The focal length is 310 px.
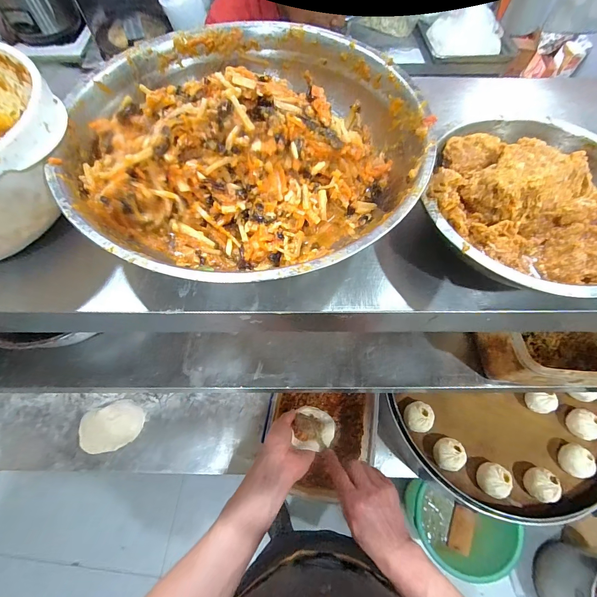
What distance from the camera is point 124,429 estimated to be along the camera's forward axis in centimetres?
66.8

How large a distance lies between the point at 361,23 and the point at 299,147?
1232 mm

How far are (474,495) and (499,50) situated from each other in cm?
136.9

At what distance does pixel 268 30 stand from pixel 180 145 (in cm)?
13.9

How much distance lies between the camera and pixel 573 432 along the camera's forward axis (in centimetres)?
62.6

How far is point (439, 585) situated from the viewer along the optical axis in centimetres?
37.4

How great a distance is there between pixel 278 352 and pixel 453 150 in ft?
1.143

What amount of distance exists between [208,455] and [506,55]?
1.547m

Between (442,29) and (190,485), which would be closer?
(442,29)

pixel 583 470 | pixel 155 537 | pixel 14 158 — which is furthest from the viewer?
pixel 155 537

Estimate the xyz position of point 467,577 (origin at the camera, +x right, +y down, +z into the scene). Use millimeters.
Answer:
(516, 853, 957)

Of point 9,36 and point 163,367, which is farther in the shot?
point 9,36

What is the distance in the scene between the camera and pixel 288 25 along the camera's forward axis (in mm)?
261

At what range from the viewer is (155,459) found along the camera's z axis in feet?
2.167

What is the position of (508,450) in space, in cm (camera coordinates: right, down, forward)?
(42.5, 30.8, 63.5)

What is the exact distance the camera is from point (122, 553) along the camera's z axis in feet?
3.769

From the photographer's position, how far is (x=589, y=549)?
3.842 feet

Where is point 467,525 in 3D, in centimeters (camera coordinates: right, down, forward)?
(31.0, 41.7, 57.5)

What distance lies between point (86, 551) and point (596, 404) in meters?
1.592

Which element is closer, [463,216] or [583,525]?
[463,216]

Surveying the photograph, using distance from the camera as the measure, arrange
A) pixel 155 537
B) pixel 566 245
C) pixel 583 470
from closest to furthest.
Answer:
pixel 566 245, pixel 583 470, pixel 155 537

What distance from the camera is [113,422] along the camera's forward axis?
2.195 ft

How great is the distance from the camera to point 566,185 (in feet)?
0.751
